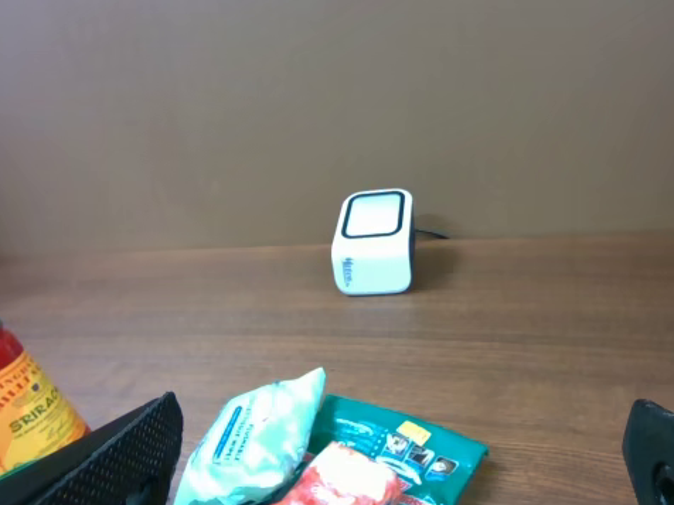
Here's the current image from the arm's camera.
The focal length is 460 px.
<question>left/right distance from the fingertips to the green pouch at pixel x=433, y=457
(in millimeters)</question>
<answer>Should be 18 mm to the right.</answer>
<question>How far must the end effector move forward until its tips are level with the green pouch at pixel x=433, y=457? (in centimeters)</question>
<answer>13.8 cm in the pointing direction.</answer>
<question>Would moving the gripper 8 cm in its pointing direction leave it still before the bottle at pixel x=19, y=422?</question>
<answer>yes</answer>
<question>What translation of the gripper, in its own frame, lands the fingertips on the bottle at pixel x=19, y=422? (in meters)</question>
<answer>In the end effector's own frame, reaching the bottle at pixel x=19, y=422 takes a move of 0.228 m to the left, 0.132 m down and 0.130 m forward.</answer>
